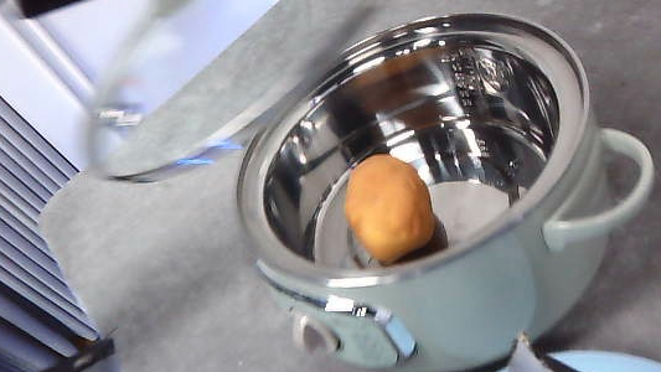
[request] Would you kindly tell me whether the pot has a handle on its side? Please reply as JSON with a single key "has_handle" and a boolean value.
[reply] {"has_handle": true}
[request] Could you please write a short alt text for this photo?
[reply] A round, orange-brown item rests inside a shiny metal-lined pot on a grey surface, with a clear lid held nearby.
[request] Is the potato at (390, 206) to the gripper's left or to its right?
[reply] right
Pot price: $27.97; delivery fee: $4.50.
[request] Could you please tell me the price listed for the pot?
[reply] $27.97
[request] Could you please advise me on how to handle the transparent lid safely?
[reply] Please grip it securely and move it slowly so that it doesn't knock against the pot's rim.
